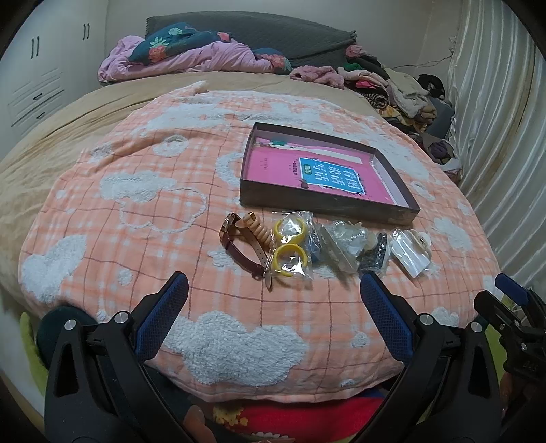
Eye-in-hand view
Tell me the distance from the viewpoint to the point at (283,249). Report lengths in centimetres. Answer: 22.5 cm
I'd like to know how much farther the point at (395,207) is than the point at (155,370) from where the camera is. Report lengths in centimetres. Answer: 13.6 cm
Can you tell how far the point at (179,62) is from the camera? Report lengths in centimetres. Answer: 106.5 cm
Depth estimate for the point at (443,300), please. Report lengths in centimetres. Answer: 23.1 cm
how far apart the point at (222,393) and the point at (283,249)
Report lengths in centimetres. Answer: 18.6 cm
Q: distance between the point at (264,75) and the point at (155,370)? Report lengths in centimetres. Answer: 157.9 cm
Compute the depth of the point at (222,393) in camera coordinates. Report lengths in centimetres. Answer: 17.0 cm
How far away does the point at (264,75) sit from the point where this was shot? Report lengths in centimetres. Answer: 122.7 cm
